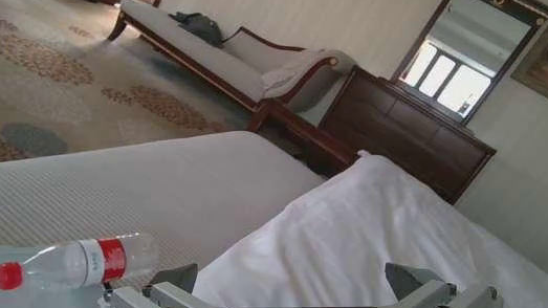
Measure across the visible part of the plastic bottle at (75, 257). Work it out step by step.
True size ≈ 5.9 cm
Edges: (73, 241), (80, 286)
Apparent size = sqrt((80 - 73)^2 + (286 - 241)^2) = 46 px
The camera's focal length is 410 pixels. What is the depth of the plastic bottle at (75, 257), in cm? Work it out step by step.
Depth = focal length * true size / apparent size = 410 * 5.9 / 46 = 52.6 cm
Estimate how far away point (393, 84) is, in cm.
330.9
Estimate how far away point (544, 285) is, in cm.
122.7
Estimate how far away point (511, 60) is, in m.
3.04
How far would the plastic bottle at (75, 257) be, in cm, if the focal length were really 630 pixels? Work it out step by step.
Depth = focal length * true size / apparent size = 630 * 5.9 / 46 = 80.8 cm
